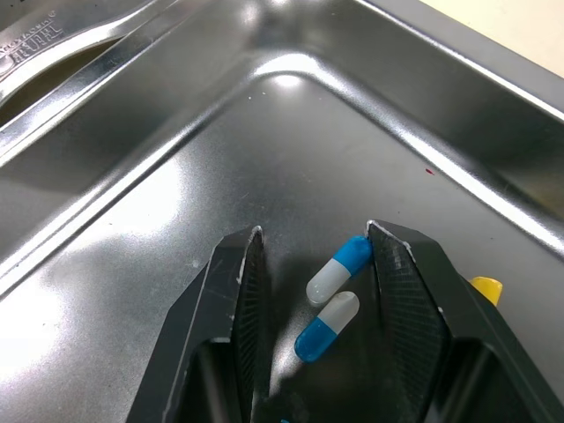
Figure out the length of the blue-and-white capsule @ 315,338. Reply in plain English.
Taking its longest dimension, the blue-and-white capsule @ 315,338 measures about 23 mm.

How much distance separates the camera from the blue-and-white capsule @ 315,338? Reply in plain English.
From where the picture was taken, the blue-and-white capsule @ 315,338 is about 92 mm away.

